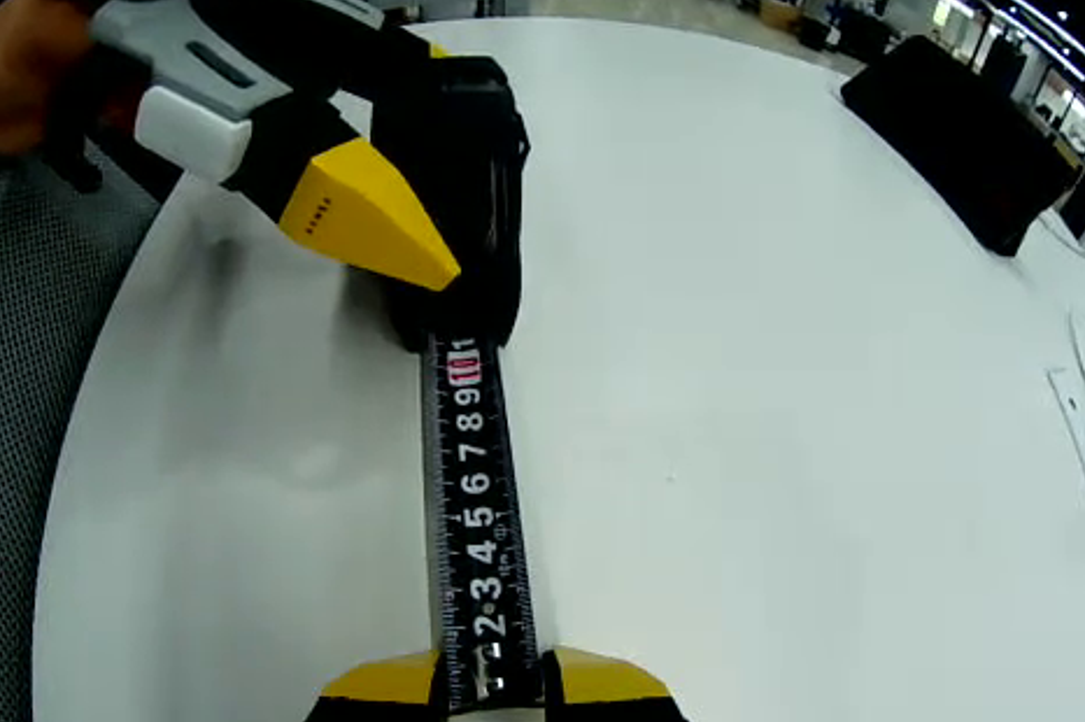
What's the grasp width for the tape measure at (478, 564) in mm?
23 millimeters
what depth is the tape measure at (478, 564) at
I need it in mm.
124 millimeters
